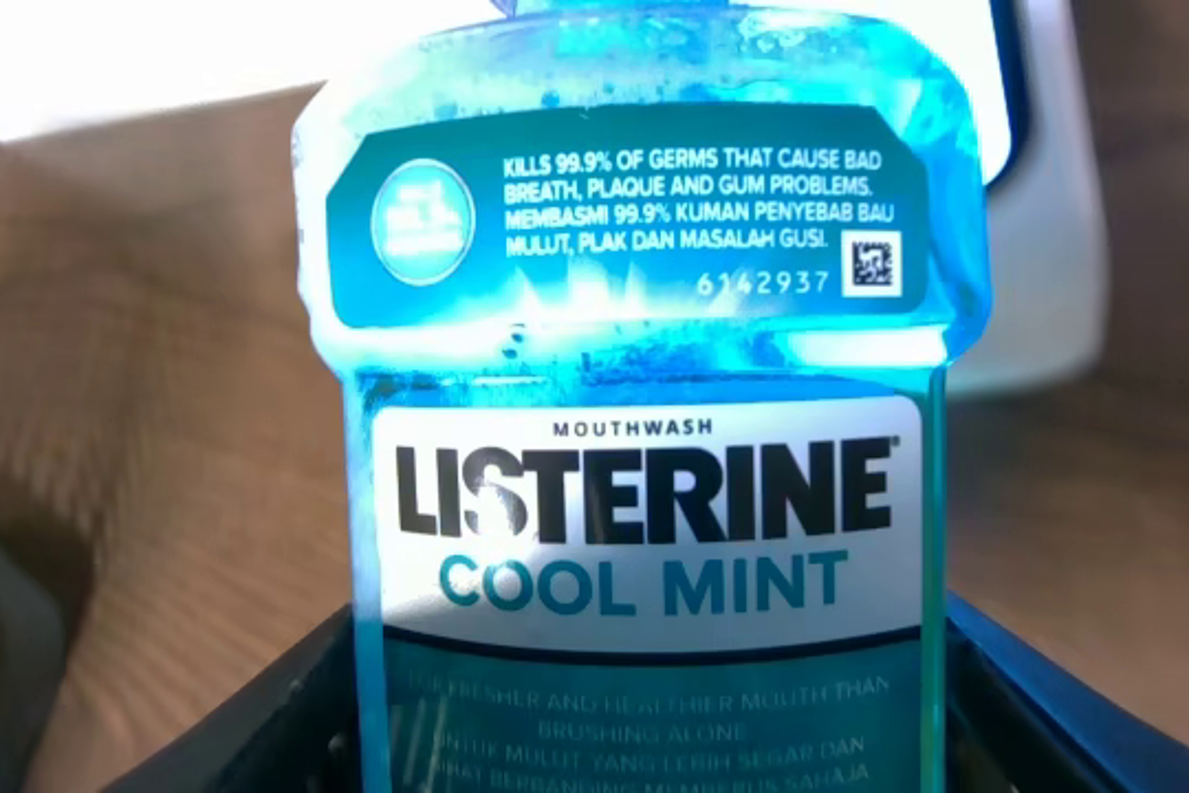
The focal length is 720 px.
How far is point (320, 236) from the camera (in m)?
0.070
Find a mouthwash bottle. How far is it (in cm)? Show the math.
Pixel: (641, 205)
Endpoints: (346, 396), (943, 396)
Size in pixels = 943 - 346 = 597 px
True size ≈ 5.8 cm
Depth = focal length · true size / size in pixels = 720 · 5.8 / 597 = 7.0 cm
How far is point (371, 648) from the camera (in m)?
0.071
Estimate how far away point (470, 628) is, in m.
0.067
